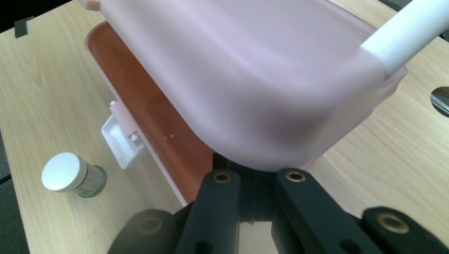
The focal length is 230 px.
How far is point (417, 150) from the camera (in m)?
0.268
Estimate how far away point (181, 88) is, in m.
0.088
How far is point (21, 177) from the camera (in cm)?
29.4
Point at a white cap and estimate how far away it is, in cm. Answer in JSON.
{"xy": [65, 170], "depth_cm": 23.6}
